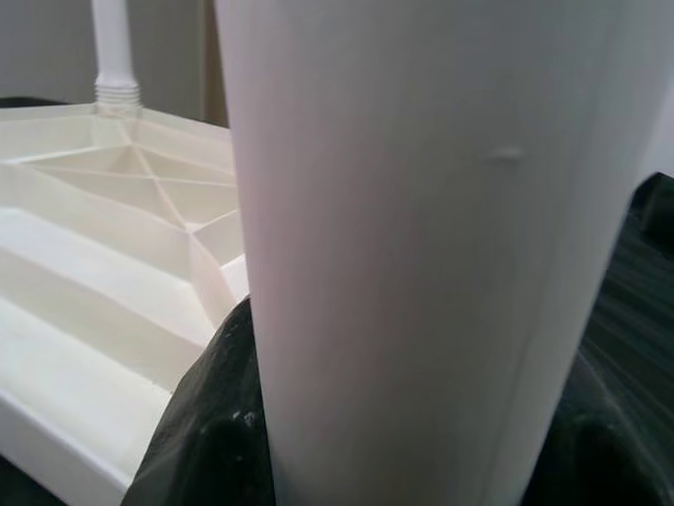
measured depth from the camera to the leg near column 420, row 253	5.1 centimetres.
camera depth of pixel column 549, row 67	4.3 centimetres.
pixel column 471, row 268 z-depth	5.2 centimetres.
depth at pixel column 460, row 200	4.9 centimetres.
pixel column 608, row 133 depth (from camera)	4.8 centimetres.
